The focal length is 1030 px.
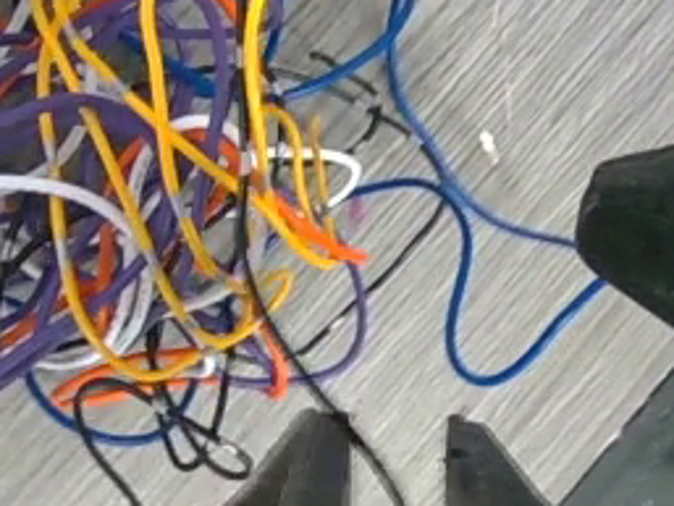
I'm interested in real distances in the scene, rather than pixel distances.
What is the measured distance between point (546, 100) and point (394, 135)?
0.040 metres

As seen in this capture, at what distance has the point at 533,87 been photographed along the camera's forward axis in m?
0.234

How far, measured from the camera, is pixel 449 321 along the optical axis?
9.62 inches

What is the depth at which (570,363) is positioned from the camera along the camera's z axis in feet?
0.873

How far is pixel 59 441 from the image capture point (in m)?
0.211

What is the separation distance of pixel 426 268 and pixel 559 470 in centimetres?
8.0

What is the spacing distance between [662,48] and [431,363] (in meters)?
0.095

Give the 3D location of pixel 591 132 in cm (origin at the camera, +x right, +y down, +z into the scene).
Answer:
(6.1, -2.9, 24.6)

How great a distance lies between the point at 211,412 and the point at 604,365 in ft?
0.362

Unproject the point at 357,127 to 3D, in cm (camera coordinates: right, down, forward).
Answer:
(0.5, -2.6, 21.8)

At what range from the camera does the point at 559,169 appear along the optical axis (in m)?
0.245

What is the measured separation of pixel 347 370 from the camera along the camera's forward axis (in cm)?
23.7

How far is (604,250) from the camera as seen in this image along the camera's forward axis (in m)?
0.109

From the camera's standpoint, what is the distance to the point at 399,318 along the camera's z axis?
23.8cm

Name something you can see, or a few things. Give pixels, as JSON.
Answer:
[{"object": "cables", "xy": [48, 145]}]
